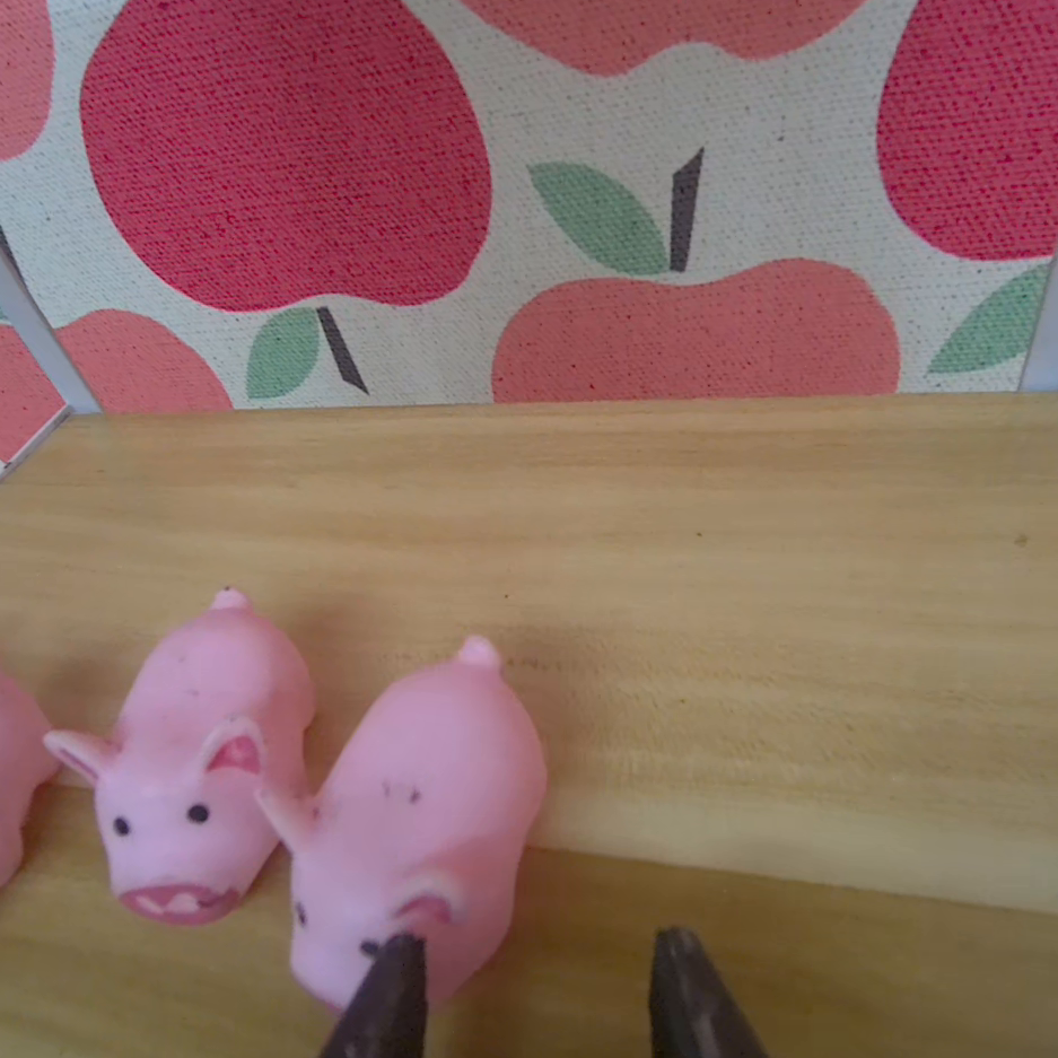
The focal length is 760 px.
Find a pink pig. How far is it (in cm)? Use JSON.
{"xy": [407, 842], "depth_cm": 9.7}
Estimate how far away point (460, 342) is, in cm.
36.8
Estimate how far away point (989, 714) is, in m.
0.125
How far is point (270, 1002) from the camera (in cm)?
11.2
